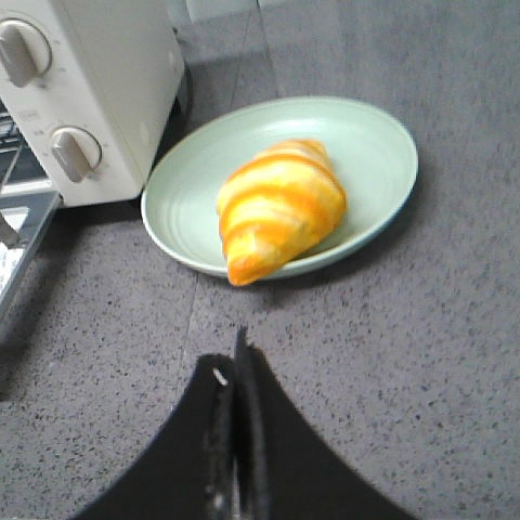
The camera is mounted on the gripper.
Q: Gripper aimed at the plate at [183, 207], within 3.1 cm? Return a boolean.
A: false
Q: In the direction the gripper is pointing, how far off is the plate at [183, 207]? Measure in centimetres.
A: 29.8
